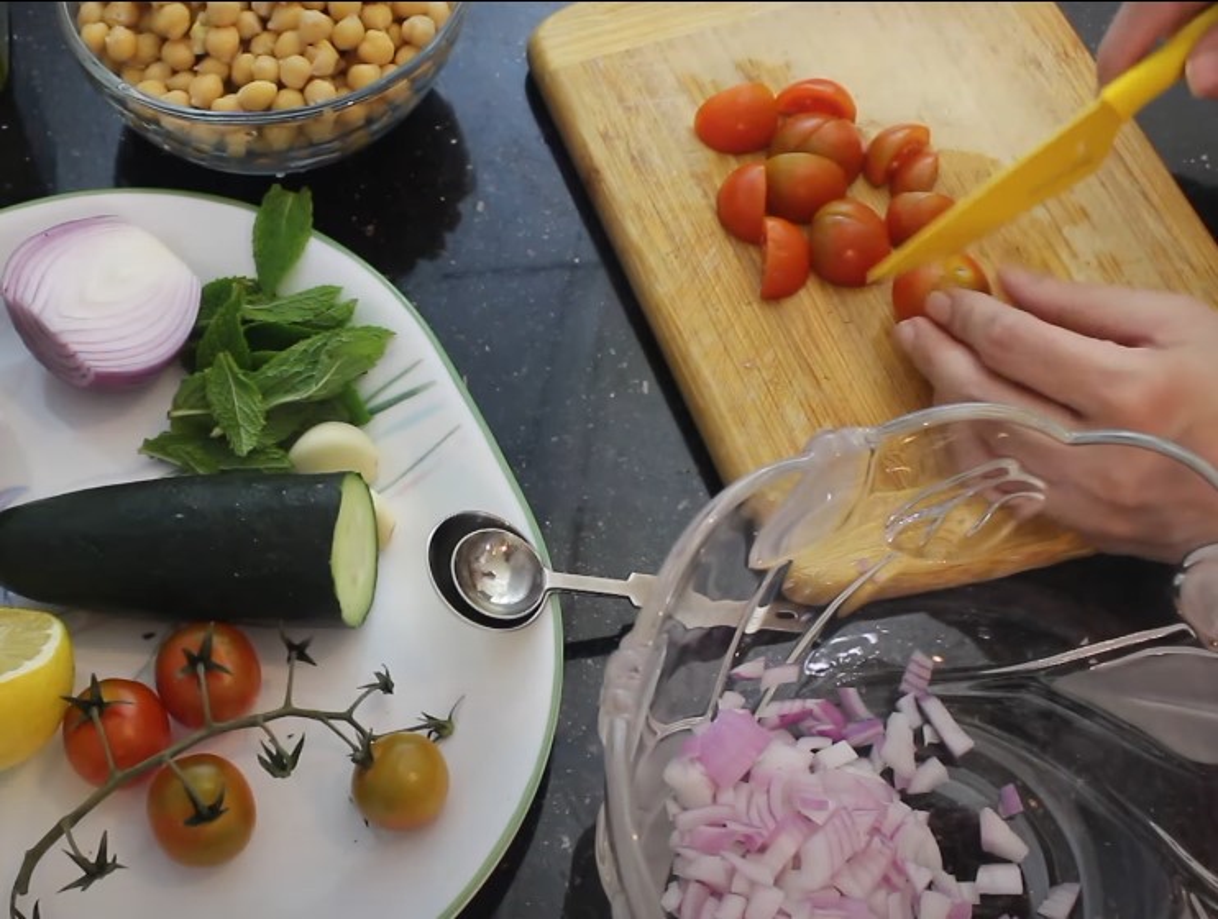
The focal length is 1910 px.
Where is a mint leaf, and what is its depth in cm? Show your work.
Pixel: (212, 455)
Opposite edges: (140, 447), (291, 465)
Span in pixels = √((291 - 140)² + (465 - 447)²) = 152 px
Actual span ≈ 4.2 cm
Depth = focal length · actual span / span in pixels = 1910 · 4.2 / 152 = 52.8 cm
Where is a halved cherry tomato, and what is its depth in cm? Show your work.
Pixel: (821, 140)
Opposite edges: (778, 127), (862, 151)
Span in pixels = √((862 - 778)² + (151 - 127)²) = 87 px
Actual span ≈ 2.7 cm
Depth = focal length · actual span / span in pixels = 1910 · 2.7 / 87 = 59.3 cm
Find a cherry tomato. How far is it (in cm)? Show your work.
Pixel: (187, 819)
Opposite edges: (181, 757), (222, 864)
Span in pixels = √((222 - 181)² + (864 - 757)²) = 115 px
Actual span ≈ 2.9 cm
Depth = focal length · actual span / span in pixels = 1910 · 2.9 / 115 = 48.2 cm
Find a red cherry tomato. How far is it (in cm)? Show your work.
Pixel: (119, 727)
Opposite edges: (68, 760), (160, 699)
Span in pixels = √((160 - 68)² + (760 - 699)²) = 110 px
Actual span ≈ 2.8 cm
Depth = focal length · actual span / span in pixels = 1910 · 2.8 / 110 = 48.6 cm
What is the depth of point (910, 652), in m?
0.510
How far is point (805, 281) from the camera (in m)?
0.574
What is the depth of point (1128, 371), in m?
0.526
